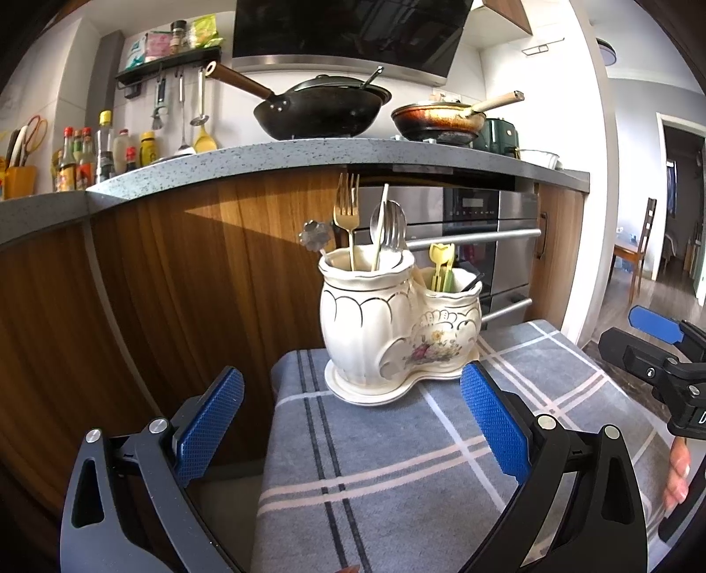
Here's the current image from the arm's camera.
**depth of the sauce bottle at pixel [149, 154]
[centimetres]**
61.5 centimeters

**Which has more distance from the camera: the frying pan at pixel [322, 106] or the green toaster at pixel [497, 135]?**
the green toaster

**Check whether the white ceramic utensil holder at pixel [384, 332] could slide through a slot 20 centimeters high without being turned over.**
yes

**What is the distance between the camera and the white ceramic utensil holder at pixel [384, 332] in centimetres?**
22.0 centimeters

